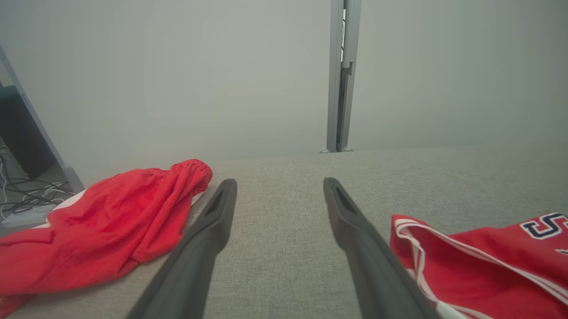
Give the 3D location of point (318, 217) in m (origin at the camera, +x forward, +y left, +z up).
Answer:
(0.256, -0.040, -0.056)

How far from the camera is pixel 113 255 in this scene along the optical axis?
0.667 ft

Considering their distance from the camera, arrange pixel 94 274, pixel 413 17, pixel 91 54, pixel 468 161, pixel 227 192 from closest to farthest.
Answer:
1. pixel 227 192
2. pixel 94 274
3. pixel 468 161
4. pixel 413 17
5. pixel 91 54

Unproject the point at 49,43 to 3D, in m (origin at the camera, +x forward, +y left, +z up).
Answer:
(0.561, 0.657, 0.354)

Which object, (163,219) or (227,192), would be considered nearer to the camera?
(227,192)

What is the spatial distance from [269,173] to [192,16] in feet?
1.56

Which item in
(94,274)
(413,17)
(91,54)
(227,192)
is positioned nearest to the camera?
(227,192)

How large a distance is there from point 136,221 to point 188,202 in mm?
63

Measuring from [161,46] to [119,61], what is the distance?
0.442 ft

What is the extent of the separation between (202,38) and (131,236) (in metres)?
0.54

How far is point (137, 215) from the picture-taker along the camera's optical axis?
0.24m

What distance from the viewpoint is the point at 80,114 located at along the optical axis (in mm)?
668

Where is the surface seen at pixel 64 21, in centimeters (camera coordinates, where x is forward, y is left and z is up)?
(53.5, 58.6, 39.7)

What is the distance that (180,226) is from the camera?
0.24m

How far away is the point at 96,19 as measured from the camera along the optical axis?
53.7 centimetres

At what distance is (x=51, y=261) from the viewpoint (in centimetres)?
18.2

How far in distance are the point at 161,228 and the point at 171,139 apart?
553 millimetres

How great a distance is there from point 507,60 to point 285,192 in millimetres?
748

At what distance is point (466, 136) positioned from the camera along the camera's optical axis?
68.4 centimetres

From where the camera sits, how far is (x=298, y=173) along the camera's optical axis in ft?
1.16

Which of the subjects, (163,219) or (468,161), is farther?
(468,161)

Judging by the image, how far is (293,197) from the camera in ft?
0.96

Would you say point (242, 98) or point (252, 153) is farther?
point (252, 153)
